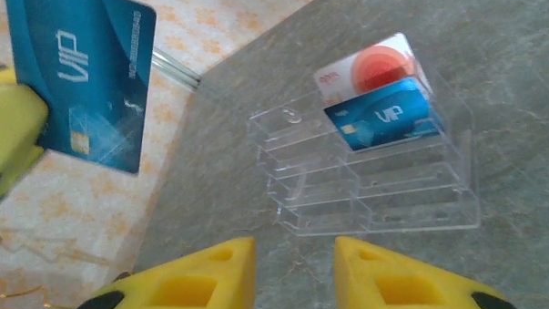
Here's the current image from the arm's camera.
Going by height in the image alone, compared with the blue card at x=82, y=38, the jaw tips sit lower.
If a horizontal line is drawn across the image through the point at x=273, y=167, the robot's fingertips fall below it.
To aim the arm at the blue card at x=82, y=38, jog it 3 inches left and 2 inches up.
